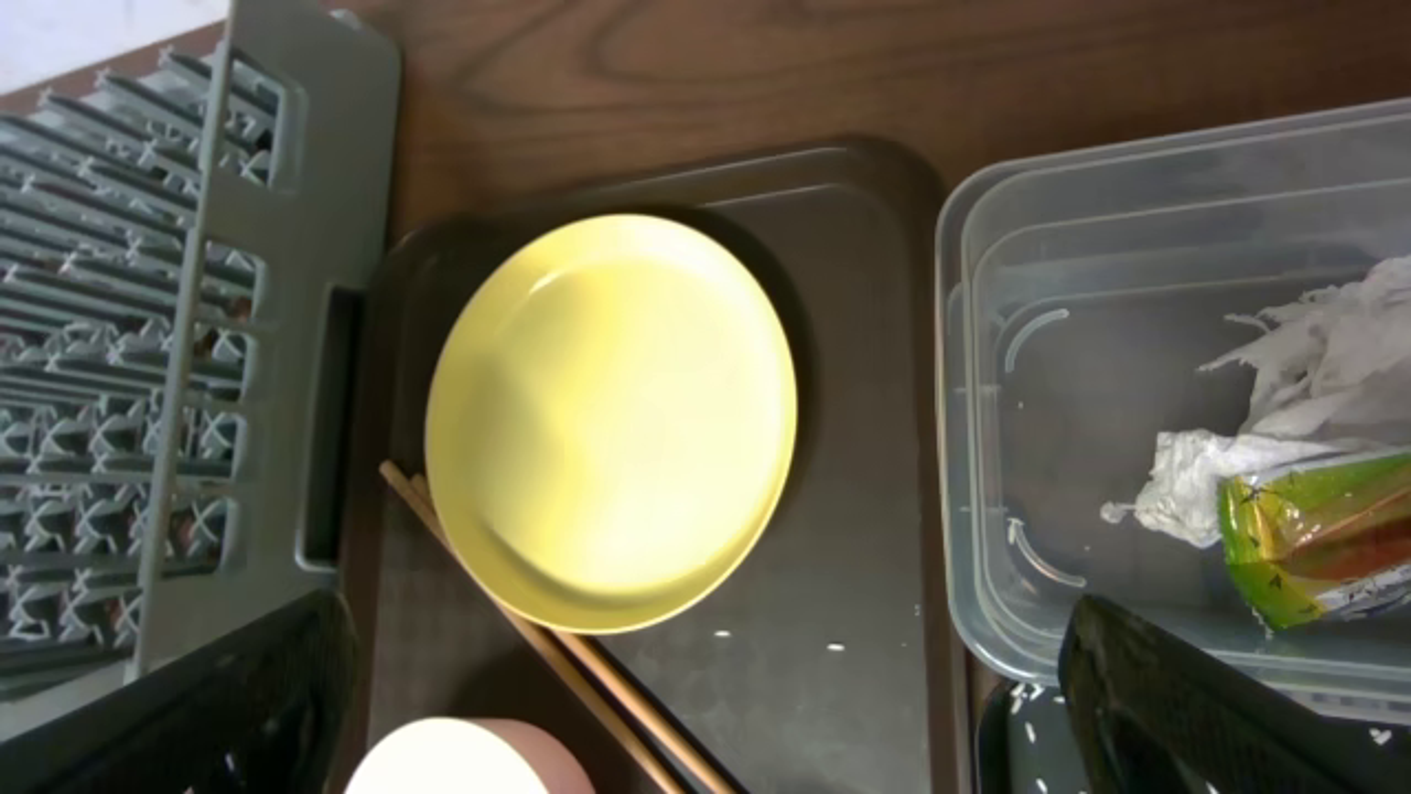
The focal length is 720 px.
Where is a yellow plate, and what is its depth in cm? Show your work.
Position in the image: (614, 406)
Opposite edges: (610, 217), (610, 631)
Span in the image = 631 − 217 = 414 px
Physical span ≈ 18.6 cm
Depth = focal length × physical span / span in the image = 720 × 18.6 / 414 = 32.3 cm
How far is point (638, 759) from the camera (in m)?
0.299
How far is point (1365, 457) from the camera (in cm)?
20.5
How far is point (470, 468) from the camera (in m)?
0.353
